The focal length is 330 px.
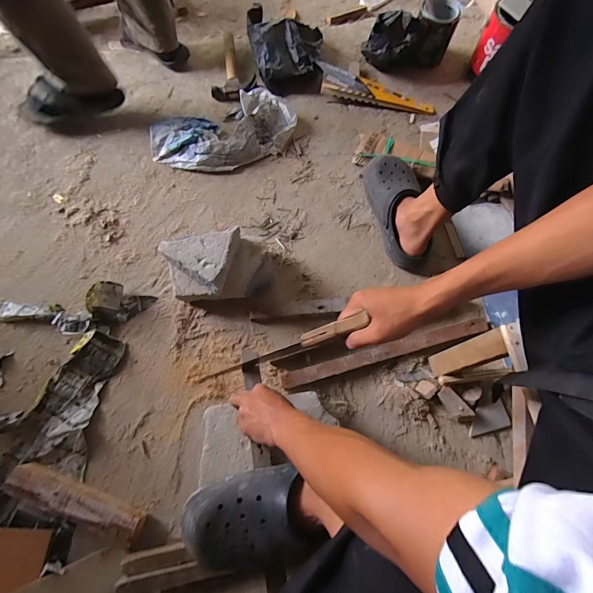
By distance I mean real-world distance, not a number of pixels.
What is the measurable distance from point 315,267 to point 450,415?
40.6 cm

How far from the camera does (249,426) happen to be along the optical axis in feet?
1.577

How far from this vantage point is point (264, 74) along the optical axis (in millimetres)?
899

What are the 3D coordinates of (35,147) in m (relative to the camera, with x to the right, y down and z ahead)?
(-0.670, -0.383, 0.851)

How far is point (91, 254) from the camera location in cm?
75.1

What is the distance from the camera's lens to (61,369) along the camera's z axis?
25.92 inches

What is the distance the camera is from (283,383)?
2.122 ft

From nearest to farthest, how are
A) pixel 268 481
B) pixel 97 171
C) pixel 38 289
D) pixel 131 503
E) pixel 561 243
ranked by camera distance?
pixel 561 243
pixel 268 481
pixel 131 503
pixel 38 289
pixel 97 171

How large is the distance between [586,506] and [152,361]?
68.1cm

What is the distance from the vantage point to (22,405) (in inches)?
25.86

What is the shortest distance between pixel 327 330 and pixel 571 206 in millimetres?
286

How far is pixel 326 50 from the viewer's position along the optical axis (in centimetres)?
94.2

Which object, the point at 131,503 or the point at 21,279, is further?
the point at 21,279

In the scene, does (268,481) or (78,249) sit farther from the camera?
(78,249)

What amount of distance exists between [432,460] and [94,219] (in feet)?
2.921

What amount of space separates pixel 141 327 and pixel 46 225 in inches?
13.94

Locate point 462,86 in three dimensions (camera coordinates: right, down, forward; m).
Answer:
(0.462, -0.584, 0.922)

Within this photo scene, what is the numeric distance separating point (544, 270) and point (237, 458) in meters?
0.516

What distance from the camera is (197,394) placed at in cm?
65.9

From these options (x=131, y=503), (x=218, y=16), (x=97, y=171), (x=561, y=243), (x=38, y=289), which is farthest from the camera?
(x=218, y=16)

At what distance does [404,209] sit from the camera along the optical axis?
668mm

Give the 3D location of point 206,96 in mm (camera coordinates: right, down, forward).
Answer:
(-245, -546, 906)

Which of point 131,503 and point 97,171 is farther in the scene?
point 97,171
